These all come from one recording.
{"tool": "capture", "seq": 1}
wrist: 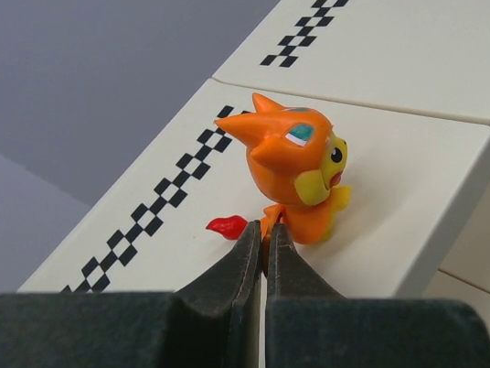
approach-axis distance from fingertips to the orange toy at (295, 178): 0.8 cm
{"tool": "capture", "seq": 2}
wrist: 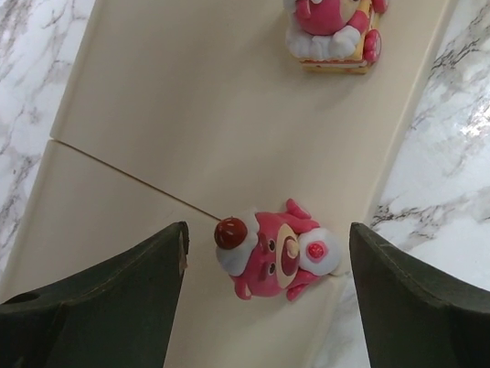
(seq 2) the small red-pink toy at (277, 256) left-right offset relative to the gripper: Right by 0.4 cm
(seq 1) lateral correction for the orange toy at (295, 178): Right
